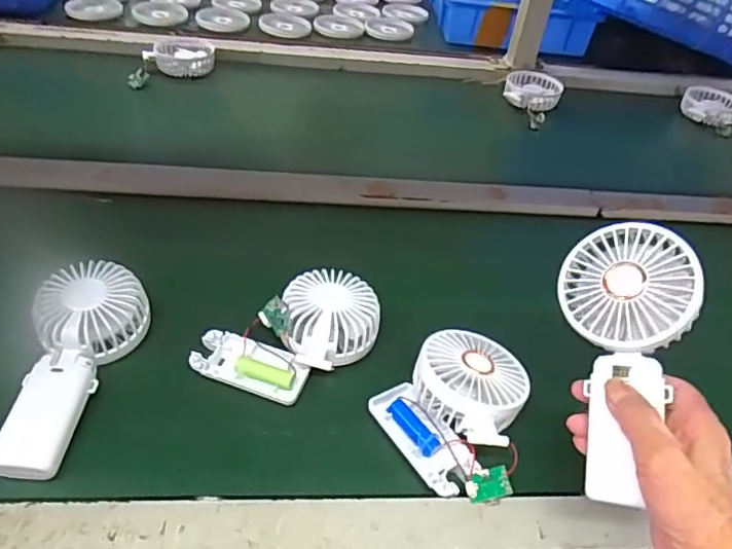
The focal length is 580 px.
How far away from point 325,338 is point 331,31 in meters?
0.72

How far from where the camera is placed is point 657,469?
323mm

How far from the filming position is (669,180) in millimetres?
1025

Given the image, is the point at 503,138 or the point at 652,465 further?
the point at 503,138

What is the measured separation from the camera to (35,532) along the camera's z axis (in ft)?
1.20

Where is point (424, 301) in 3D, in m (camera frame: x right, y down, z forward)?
(0.071, 0.033, 0.710)

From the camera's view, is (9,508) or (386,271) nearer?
(9,508)

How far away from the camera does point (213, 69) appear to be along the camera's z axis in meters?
0.90

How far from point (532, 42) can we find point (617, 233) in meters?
0.65

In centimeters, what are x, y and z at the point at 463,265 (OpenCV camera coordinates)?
(11.9, -1.1, 71.6)

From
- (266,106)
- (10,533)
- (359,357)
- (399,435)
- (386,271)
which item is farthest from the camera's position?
(266,106)

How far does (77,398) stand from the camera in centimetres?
42.4

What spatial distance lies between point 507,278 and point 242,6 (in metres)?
0.70

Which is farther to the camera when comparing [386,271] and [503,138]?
[503,138]

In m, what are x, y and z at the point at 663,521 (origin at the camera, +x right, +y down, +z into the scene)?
(0.163, 0.135, 0.320)

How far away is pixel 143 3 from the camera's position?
0.98 metres

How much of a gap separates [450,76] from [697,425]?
0.79 m

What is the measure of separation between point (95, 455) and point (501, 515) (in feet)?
0.98

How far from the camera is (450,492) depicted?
1.370 feet

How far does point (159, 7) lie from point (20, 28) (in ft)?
0.71

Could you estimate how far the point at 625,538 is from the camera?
0.41m

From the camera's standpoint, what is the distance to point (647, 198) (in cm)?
73.0

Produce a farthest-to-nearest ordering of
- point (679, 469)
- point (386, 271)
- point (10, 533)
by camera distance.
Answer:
point (386, 271), point (10, 533), point (679, 469)
